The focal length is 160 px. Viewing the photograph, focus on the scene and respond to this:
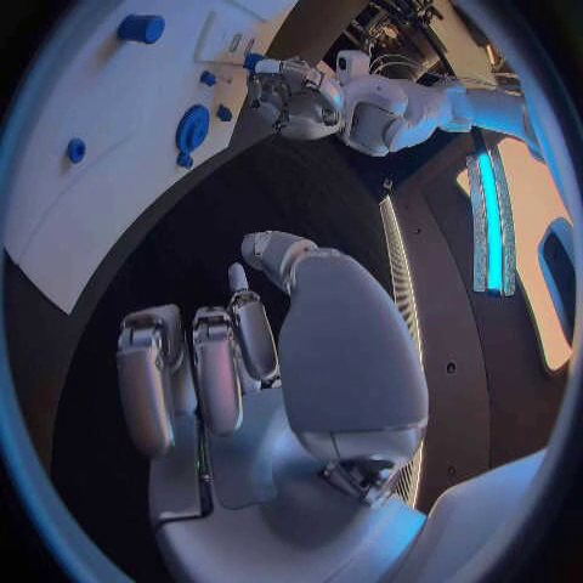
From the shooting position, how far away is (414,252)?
1.51m

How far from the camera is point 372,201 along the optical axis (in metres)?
2.26

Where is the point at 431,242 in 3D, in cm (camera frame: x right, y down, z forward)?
(156.7, -43.2, 134.1)

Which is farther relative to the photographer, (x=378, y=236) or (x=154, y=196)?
(x=378, y=236)

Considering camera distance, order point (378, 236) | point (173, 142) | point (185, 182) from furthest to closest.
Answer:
point (378, 236)
point (185, 182)
point (173, 142)

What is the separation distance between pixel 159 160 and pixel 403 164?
3.09m

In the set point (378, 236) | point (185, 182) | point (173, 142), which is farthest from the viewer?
point (378, 236)

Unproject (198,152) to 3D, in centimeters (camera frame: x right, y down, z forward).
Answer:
(-16.0, -20.1, 22.9)

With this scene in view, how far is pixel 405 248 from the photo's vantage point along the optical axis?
1.65 m

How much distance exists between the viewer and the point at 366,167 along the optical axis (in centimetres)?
223.7

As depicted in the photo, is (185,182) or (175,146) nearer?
(175,146)

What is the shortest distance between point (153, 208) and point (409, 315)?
1.79m

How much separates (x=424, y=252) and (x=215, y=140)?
1990 millimetres

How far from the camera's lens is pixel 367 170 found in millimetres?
2262

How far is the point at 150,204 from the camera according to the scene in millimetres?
185

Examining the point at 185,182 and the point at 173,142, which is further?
the point at 185,182

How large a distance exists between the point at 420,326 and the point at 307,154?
1711 millimetres

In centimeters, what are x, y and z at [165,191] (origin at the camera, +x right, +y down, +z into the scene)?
(-21.2, -14.1, 22.0)

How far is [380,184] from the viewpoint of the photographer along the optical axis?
7.556 ft

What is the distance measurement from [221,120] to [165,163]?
11.3 centimetres

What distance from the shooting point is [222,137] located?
0.27m

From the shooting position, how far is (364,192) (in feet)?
7.14

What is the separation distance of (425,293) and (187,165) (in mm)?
1811
